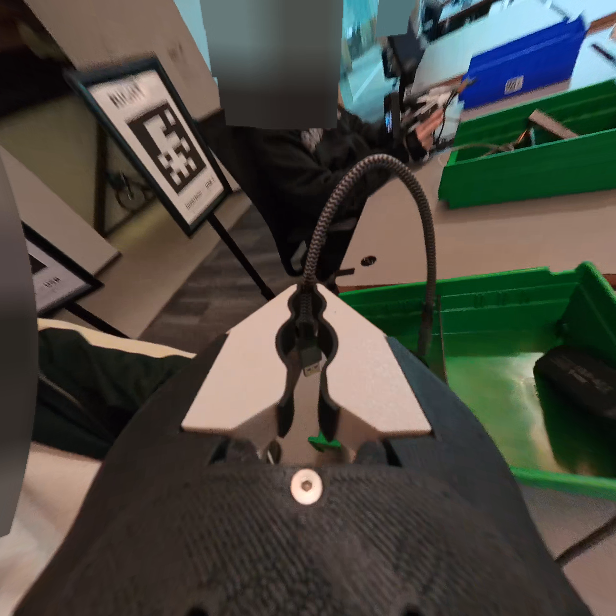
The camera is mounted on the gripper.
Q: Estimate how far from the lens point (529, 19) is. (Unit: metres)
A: 1.237 m
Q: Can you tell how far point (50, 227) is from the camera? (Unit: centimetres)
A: 362.6 cm
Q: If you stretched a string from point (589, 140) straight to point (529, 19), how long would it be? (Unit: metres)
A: 1.545 m
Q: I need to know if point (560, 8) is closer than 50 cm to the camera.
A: nope
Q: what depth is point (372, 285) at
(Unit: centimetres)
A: 51.5 cm
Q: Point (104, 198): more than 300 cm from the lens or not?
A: yep
